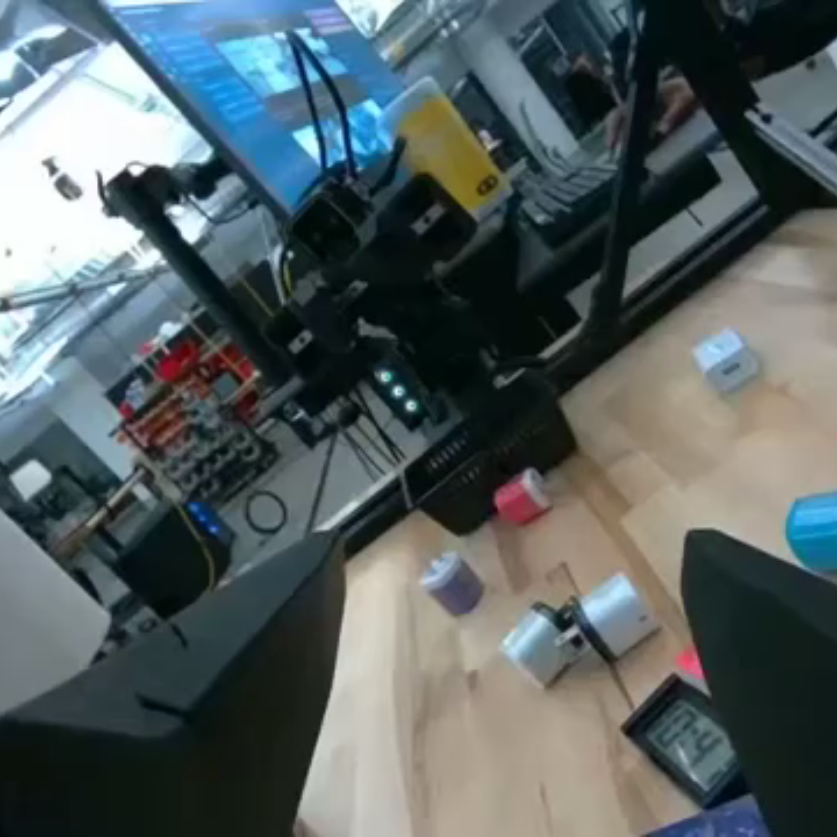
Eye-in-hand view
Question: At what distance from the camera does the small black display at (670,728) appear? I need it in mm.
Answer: 305 millimeters

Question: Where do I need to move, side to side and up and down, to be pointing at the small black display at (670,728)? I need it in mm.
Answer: right by 80 millimeters and down by 165 millimeters

